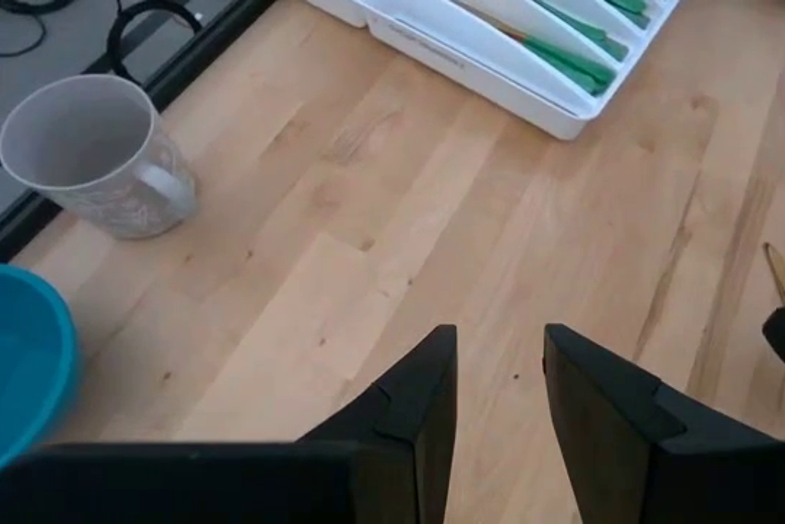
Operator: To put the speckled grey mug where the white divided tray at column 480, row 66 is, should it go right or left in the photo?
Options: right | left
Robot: right
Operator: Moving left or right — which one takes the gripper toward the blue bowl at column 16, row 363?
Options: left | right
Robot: left
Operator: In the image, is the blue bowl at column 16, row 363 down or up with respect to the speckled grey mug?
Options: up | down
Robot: down
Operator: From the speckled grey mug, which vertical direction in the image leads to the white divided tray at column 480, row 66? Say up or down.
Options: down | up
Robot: up
